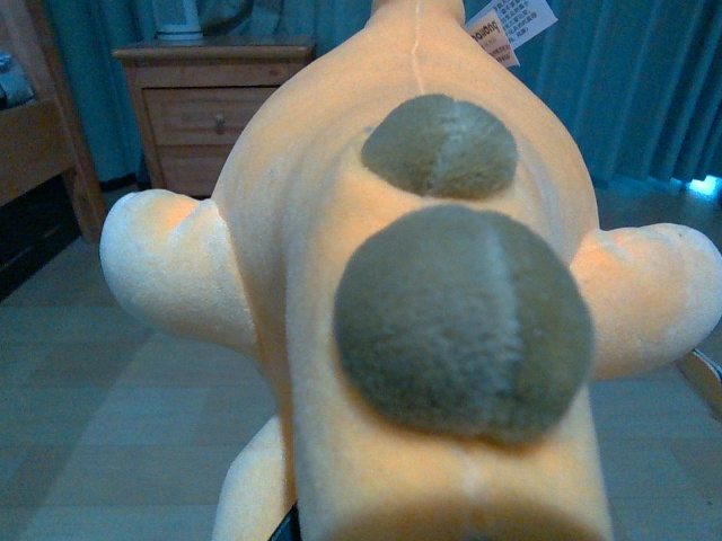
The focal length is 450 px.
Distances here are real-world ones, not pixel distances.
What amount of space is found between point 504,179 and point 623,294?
7.2 centimetres

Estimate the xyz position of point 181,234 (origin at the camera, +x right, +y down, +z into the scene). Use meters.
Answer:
(-0.046, -0.010, 0.116)

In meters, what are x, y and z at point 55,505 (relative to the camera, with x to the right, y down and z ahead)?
(-0.438, 0.331, 0.639)

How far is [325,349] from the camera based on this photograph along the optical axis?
56 millimetres

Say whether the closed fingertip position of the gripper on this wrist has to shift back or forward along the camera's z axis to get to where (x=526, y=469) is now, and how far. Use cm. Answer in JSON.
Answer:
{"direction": "back", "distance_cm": 5.0}

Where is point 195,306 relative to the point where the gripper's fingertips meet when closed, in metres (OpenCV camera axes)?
(-0.050, -0.015, 0.013)

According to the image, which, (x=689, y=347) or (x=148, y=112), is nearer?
(x=689, y=347)

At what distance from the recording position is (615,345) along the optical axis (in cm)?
11.3

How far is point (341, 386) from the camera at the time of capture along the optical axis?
0.176 feet

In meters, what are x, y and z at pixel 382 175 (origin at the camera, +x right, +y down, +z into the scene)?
(0.003, -0.014, 0.063)

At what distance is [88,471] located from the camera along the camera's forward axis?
0.687m

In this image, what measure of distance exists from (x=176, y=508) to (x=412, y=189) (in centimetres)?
72.2

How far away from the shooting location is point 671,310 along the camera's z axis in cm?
11.3

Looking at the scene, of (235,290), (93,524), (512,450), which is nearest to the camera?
(512,450)

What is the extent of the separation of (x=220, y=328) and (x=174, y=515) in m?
0.644

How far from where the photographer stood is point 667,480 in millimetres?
683

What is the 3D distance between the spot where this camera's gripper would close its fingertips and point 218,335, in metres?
0.049

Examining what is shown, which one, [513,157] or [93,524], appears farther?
[93,524]

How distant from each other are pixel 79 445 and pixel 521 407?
873 mm

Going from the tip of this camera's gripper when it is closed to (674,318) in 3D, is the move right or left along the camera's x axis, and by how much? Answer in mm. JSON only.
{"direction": "right", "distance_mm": 71}

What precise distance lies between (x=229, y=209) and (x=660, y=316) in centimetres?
11.3

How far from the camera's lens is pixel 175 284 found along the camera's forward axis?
4.44 inches

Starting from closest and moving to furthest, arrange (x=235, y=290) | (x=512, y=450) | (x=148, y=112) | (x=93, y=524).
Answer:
1. (x=512, y=450)
2. (x=235, y=290)
3. (x=93, y=524)
4. (x=148, y=112)

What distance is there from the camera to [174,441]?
0.733 metres

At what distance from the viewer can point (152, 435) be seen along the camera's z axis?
29.22 inches

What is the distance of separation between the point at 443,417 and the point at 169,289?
0.287ft

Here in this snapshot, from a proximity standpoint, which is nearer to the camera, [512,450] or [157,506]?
[512,450]
